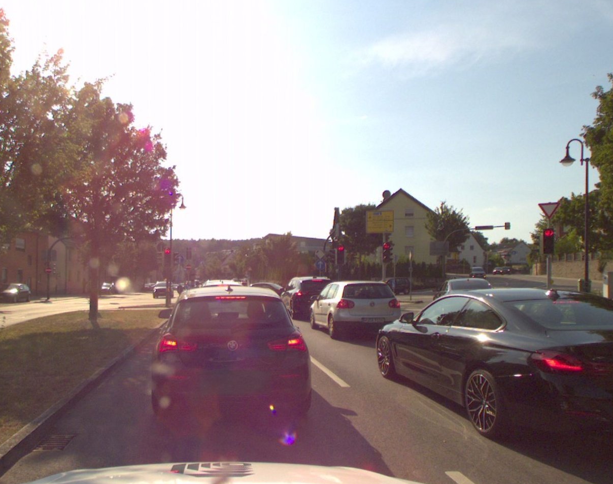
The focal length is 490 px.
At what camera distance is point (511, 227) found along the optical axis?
182 feet

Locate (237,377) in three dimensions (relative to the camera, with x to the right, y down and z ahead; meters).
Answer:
(-0.71, 1.31, 4.72)

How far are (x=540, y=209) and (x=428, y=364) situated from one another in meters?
18.9

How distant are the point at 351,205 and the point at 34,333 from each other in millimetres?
46853

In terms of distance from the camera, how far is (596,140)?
17371mm

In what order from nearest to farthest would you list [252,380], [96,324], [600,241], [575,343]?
[575,343] → [252,380] → [96,324] → [600,241]

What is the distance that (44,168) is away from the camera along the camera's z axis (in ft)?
22.1

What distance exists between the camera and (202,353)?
4.84 m

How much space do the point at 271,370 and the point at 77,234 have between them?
12009 millimetres

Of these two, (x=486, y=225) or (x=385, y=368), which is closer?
(x=385, y=368)

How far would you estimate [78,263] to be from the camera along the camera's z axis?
61.0 metres

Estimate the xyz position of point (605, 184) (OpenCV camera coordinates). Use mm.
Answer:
(8033, -1504, 16069)

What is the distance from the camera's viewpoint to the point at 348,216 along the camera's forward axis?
185 feet

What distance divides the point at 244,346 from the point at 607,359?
2977 mm

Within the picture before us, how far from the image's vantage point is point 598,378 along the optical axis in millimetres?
4379

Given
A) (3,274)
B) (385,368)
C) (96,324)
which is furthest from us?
(3,274)

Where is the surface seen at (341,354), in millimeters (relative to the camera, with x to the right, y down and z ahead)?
(585, 2210, 9988)

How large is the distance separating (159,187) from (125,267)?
61.7 meters

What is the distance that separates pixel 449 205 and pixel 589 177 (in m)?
41.6

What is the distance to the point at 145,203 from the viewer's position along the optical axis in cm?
1805

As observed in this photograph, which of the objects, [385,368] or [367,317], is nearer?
[385,368]

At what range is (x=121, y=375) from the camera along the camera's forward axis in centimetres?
732

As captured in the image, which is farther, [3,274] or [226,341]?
[3,274]
